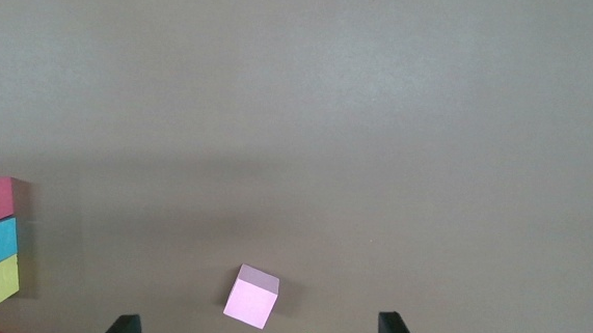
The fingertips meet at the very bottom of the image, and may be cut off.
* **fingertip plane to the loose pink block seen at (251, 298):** 40.1 cm
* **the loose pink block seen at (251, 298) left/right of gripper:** left
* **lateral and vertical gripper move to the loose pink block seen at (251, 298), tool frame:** 3.8 cm to the left; 17.1 cm down
